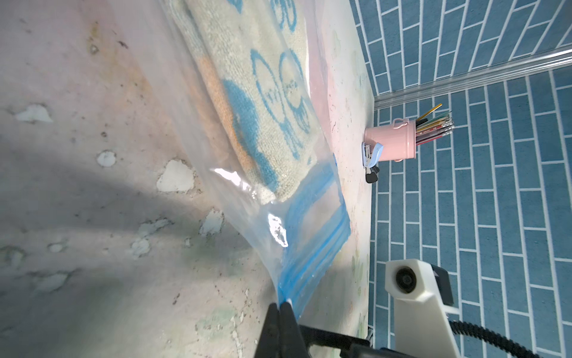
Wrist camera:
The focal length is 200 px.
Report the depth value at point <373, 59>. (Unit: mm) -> 594
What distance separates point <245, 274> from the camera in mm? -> 155
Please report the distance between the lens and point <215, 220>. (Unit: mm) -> 131
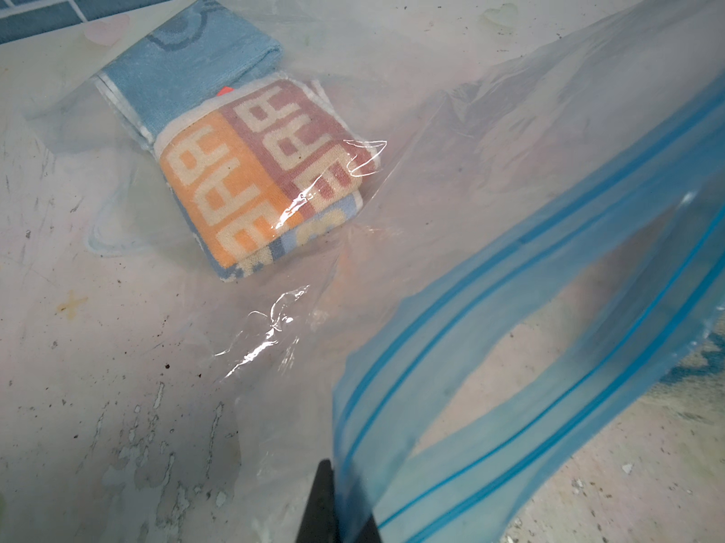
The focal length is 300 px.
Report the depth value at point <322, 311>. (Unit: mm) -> 213
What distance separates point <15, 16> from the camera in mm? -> 320
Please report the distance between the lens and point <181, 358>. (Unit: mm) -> 200
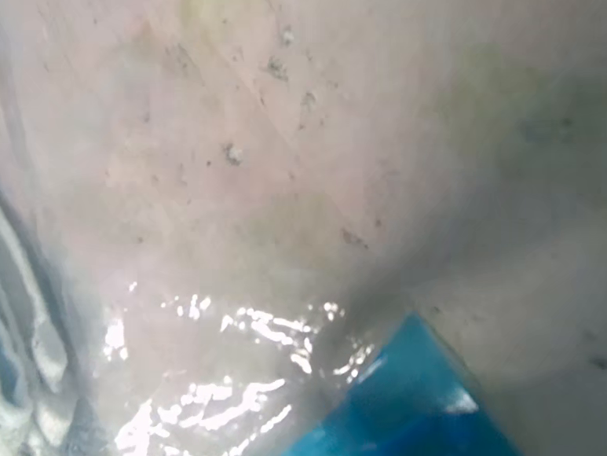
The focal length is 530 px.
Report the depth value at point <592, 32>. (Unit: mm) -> 69
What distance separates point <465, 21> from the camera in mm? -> 78
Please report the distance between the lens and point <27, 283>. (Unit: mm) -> 172
